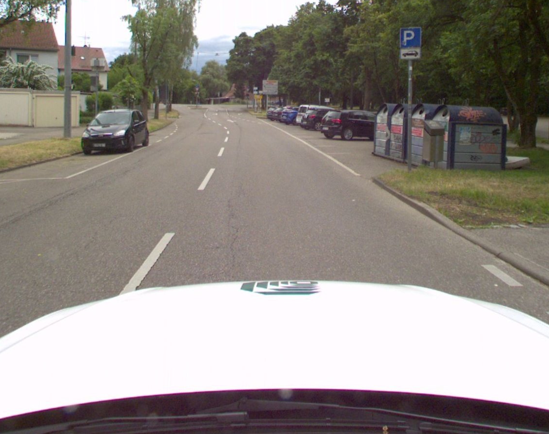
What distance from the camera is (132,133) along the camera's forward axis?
17173mm

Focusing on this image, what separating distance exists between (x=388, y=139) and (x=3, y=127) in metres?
26.9

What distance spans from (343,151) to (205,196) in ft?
28.7

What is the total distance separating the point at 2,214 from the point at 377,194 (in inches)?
236

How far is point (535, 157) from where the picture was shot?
542 inches

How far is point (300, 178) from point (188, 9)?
34.8 metres

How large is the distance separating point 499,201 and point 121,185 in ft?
22.6

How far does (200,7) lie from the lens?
3906 centimetres

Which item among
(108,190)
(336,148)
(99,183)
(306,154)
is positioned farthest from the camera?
(336,148)

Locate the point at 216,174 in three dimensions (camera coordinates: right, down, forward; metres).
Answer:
(-1.36, -0.99, 11.00)

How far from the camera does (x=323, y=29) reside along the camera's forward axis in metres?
31.2

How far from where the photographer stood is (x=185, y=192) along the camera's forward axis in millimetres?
8808

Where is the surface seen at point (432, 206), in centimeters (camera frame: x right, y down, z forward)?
(227, -18, 697)

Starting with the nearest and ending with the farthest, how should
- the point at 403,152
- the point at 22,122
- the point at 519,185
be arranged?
the point at 519,185
the point at 403,152
the point at 22,122

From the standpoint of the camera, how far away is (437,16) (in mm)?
15912

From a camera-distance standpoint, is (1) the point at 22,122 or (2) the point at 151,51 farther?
(2) the point at 151,51

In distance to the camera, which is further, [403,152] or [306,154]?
[306,154]

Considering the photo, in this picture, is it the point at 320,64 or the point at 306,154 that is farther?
the point at 320,64

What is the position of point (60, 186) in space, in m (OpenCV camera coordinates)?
(-4.43, -0.64, 9.86)

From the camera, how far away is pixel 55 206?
7.88m

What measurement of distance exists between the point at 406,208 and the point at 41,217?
210 inches

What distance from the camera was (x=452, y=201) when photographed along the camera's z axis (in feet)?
23.6

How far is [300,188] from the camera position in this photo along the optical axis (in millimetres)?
8891
